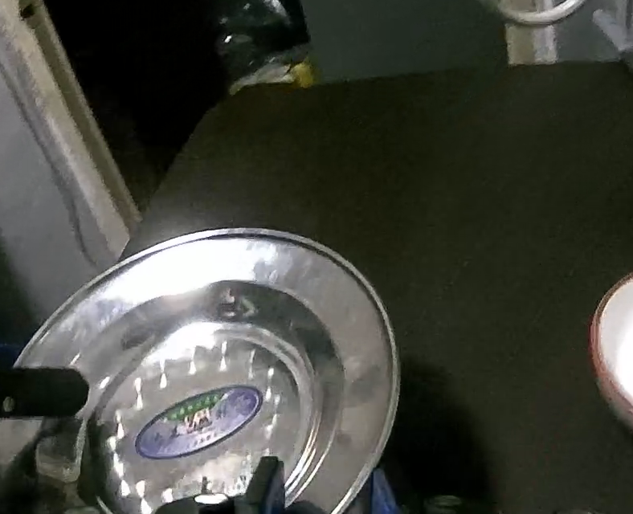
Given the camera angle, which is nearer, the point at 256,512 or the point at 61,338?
the point at 256,512

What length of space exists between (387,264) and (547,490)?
0.531 ft

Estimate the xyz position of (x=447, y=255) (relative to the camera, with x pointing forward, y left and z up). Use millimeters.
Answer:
(330, -73, 1)

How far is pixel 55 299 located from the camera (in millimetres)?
1161

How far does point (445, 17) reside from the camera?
108.8cm

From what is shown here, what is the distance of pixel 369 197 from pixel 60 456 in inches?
10.49

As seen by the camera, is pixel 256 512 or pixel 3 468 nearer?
pixel 256 512

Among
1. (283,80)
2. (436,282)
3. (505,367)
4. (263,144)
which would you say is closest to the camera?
(505,367)

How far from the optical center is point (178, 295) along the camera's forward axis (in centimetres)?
22.6

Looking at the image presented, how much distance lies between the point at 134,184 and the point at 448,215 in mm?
850

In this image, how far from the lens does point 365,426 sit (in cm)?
15.9

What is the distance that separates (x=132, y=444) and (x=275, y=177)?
0.921 ft

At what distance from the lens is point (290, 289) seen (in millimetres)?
211

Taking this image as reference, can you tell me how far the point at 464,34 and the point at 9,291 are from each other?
1.075 m

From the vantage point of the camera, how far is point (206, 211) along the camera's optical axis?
429 mm

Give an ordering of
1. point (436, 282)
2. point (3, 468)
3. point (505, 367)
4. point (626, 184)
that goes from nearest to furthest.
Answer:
point (3, 468), point (505, 367), point (436, 282), point (626, 184)

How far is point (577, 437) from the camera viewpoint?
222 mm

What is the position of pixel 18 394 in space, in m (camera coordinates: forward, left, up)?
(0.173, 0.097, -0.043)

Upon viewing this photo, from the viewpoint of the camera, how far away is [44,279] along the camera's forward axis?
1124mm

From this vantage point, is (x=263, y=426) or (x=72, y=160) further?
(x=72, y=160)

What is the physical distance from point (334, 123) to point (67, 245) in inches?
29.85

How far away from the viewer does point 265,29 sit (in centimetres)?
166.8

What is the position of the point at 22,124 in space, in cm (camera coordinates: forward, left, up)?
(89.9, 49.0, 23.4)
